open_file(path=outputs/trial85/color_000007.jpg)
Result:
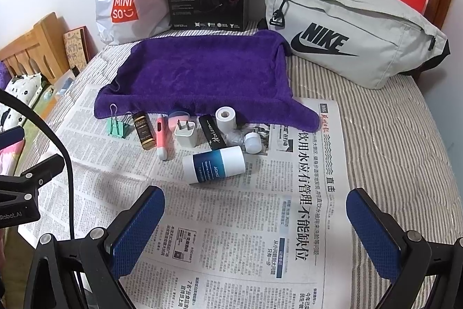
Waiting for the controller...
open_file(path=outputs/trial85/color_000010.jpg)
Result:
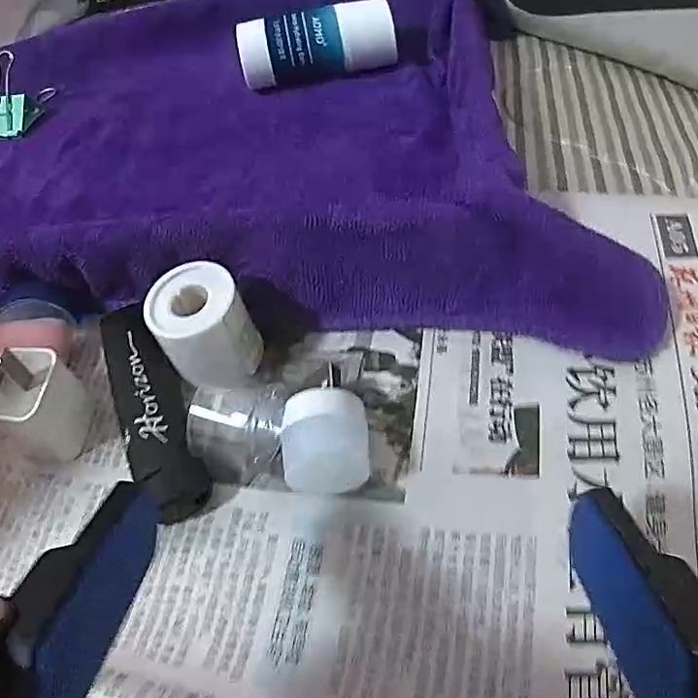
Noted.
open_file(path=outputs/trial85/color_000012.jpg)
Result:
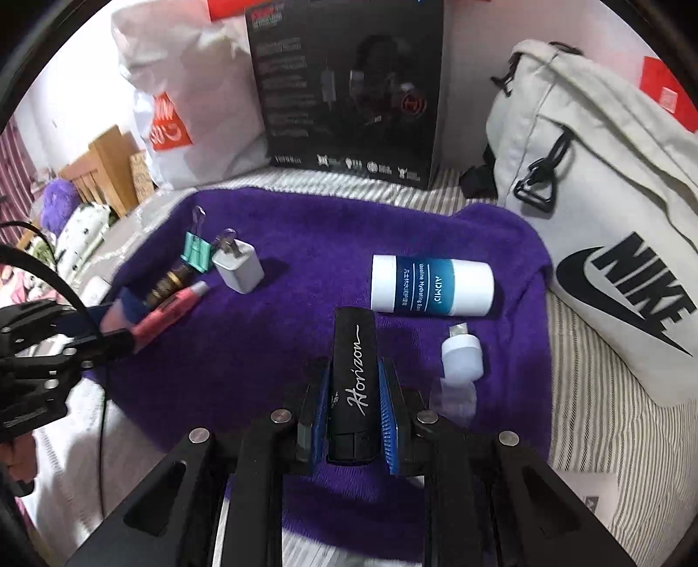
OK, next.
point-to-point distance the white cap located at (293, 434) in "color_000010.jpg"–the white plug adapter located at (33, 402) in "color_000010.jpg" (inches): 3
